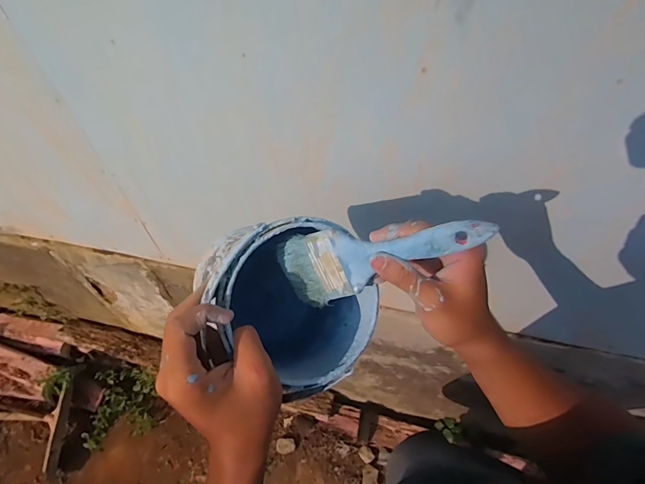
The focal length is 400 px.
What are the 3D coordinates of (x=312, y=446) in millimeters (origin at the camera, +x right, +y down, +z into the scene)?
(-35, 746, 1449)

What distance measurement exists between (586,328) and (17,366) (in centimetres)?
194.8

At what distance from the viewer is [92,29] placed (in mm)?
548

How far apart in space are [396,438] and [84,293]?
1.183m

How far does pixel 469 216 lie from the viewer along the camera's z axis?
2.061 ft

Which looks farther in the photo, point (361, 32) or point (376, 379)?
point (376, 379)

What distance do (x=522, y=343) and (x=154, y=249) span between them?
2.965 ft

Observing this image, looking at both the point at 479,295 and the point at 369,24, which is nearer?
the point at 479,295

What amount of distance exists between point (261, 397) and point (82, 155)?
68.7 centimetres

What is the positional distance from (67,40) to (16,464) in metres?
1.672

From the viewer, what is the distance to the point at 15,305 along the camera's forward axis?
5.140 ft

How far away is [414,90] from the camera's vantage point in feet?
1.632

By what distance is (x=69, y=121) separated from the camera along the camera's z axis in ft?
2.312

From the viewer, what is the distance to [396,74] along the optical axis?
1.606 ft

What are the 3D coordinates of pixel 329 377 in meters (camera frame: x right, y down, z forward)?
(0.006, 0.126, 0.368)

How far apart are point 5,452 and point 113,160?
4.933 ft

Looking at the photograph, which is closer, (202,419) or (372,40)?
(202,419)

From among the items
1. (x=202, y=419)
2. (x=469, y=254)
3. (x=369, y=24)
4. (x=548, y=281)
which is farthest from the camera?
(x=548, y=281)

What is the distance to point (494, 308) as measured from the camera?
81.7cm

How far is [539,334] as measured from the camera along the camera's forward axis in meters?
0.854

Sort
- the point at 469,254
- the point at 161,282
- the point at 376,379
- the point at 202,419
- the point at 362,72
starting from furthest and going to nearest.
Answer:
1. the point at 376,379
2. the point at 161,282
3. the point at 362,72
4. the point at 469,254
5. the point at 202,419

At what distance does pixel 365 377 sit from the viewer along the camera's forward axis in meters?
1.268

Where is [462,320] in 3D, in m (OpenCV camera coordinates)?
(0.119, 0.066, 0.334)
